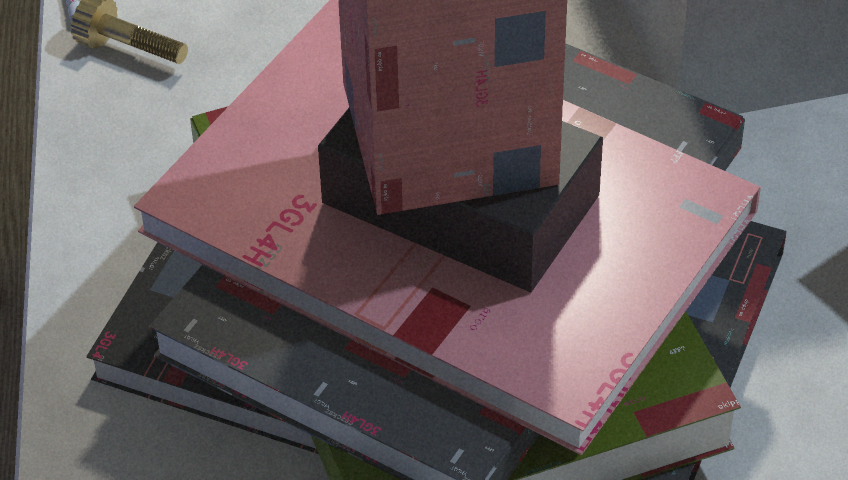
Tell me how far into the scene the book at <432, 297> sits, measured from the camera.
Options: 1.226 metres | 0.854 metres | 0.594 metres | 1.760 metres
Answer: 0.854 metres
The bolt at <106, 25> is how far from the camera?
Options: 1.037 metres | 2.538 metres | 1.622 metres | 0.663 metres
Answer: 1.037 metres
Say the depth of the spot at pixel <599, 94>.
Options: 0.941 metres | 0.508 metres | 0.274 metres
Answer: 0.941 metres
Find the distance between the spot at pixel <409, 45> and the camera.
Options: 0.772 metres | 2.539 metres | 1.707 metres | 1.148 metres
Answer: 0.772 metres
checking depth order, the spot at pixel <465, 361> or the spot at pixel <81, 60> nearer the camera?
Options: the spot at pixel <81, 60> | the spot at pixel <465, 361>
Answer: the spot at pixel <465, 361>
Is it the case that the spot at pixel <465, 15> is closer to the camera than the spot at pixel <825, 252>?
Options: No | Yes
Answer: Yes
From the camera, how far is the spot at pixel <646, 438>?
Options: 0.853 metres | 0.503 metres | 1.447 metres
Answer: 0.853 metres
